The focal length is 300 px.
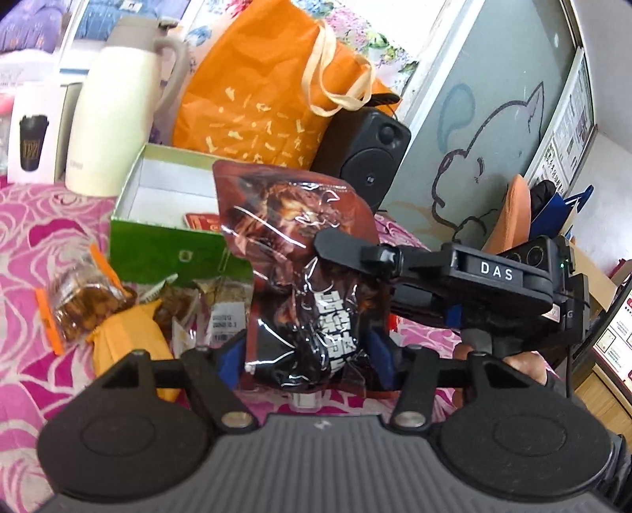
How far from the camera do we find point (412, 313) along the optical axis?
20.2cm

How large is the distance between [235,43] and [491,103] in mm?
795

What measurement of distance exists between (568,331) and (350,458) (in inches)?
7.19

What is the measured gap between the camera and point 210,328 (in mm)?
207

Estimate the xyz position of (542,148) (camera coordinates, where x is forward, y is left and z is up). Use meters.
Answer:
(0.991, -0.975, 0.512)

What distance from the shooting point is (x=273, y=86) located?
388 millimetres

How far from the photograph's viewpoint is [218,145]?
0.390 meters

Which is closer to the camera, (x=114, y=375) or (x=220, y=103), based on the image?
(x=114, y=375)

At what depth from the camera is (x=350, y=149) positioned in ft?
1.474

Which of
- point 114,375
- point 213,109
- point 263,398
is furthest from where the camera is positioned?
point 213,109

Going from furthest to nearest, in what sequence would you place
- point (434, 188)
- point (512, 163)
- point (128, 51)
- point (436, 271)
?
1. point (512, 163)
2. point (434, 188)
3. point (128, 51)
4. point (436, 271)

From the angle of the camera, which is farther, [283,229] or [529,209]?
[529,209]

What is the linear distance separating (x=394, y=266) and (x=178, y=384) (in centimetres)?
11.0

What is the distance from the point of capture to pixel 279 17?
28.5cm

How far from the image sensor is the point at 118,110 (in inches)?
10.23

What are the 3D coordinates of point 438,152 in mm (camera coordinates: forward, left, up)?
(734, -311, 304)

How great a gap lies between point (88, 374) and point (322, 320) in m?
0.160

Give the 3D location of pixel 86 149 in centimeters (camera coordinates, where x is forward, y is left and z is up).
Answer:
(25.8, 30.2, 14.2)

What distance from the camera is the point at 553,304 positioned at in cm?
15.3

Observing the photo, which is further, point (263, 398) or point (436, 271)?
point (263, 398)

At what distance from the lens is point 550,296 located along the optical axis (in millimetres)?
126

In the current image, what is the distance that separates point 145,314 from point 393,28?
65.1cm

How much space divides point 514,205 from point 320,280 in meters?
1.056
